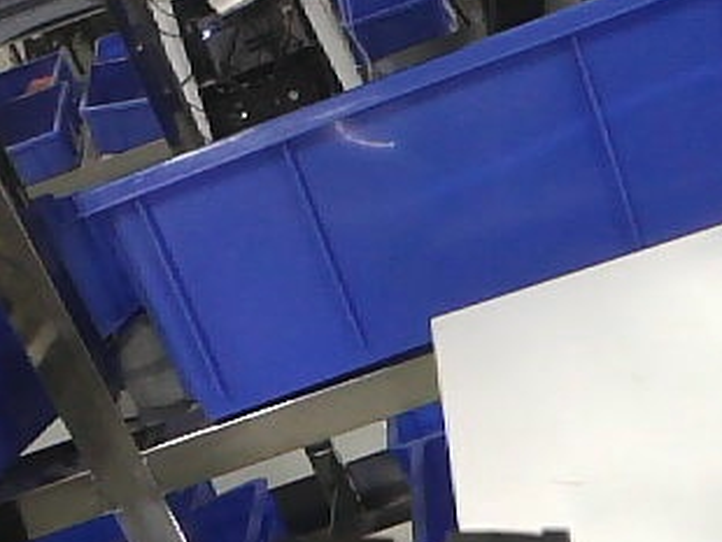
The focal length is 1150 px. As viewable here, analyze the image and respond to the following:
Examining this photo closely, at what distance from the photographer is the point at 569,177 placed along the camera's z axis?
71.9 cm

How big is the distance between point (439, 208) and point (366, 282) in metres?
0.07

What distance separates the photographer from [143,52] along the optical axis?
140.3 centimetres

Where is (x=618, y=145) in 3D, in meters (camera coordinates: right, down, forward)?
(0.160, -0.078, 0.714)

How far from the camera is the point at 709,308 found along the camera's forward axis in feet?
1.84

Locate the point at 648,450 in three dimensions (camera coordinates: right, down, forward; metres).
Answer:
(0.119, 0.075, 0.470)

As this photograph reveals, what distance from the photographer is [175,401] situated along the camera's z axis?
2.706 feet

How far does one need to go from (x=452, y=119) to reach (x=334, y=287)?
0.427 ft

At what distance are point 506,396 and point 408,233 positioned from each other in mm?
199

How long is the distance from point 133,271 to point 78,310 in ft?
0.15

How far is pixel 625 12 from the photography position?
2.260ft

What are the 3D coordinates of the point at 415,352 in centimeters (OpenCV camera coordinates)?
(3.6, 5.4, 75.5)

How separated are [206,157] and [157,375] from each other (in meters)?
0.21

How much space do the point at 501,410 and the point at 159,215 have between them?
0.29 meters

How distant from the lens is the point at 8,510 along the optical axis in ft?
2.58

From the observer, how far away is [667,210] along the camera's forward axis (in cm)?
72.3

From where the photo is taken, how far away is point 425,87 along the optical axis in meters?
0.70

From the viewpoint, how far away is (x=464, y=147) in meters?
0.71
